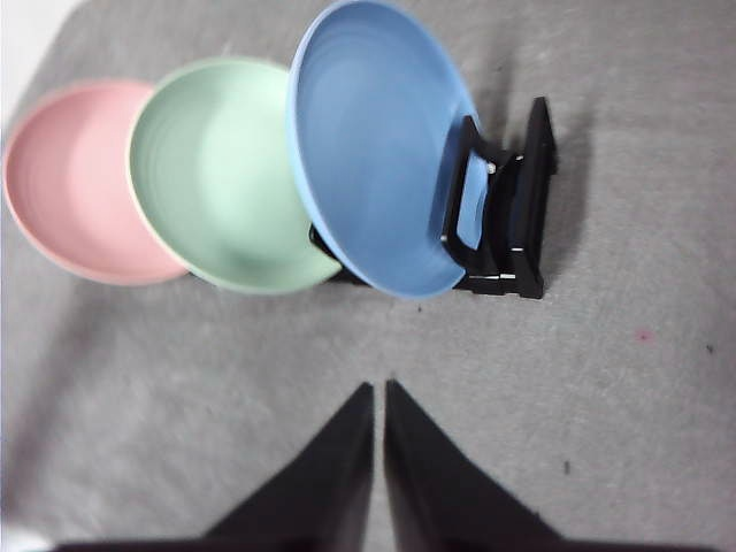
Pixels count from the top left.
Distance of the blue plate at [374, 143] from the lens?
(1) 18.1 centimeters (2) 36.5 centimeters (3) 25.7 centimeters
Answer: (2)
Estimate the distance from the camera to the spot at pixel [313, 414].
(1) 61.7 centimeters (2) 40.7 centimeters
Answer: (2)
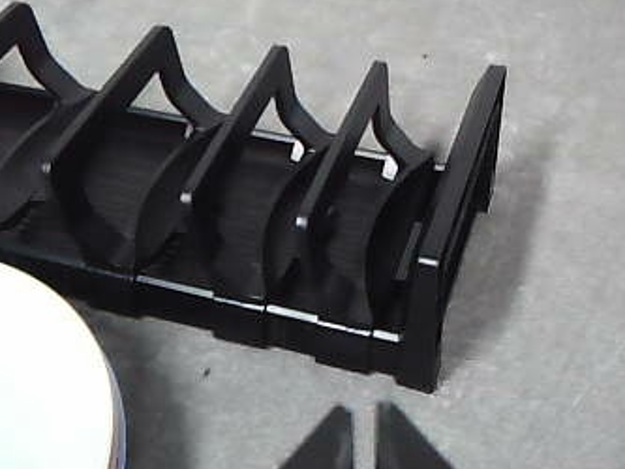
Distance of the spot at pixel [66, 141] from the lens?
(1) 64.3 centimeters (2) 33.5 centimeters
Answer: (2)
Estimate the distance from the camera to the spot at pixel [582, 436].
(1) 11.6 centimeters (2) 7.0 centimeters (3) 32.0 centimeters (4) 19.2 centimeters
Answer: (3)
